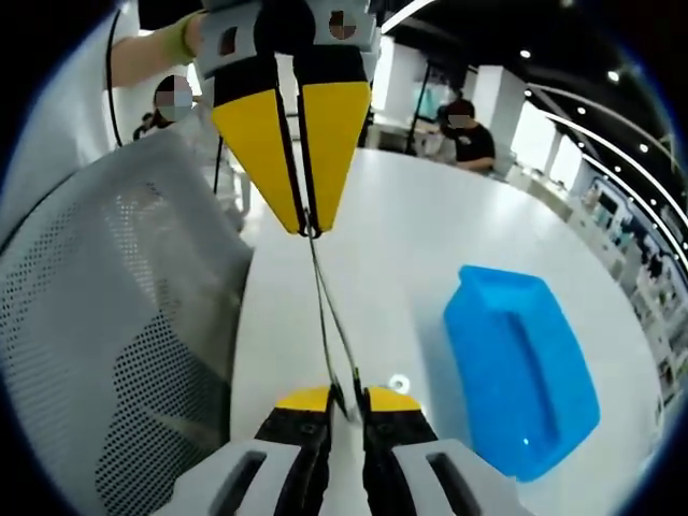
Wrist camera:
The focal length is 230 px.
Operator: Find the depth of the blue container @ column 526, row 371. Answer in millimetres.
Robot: 155 millimetres.
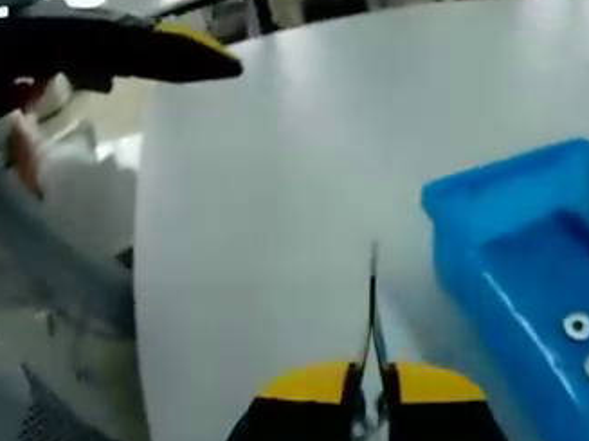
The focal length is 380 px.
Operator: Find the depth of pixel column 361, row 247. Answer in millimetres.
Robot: 233 millimetres.
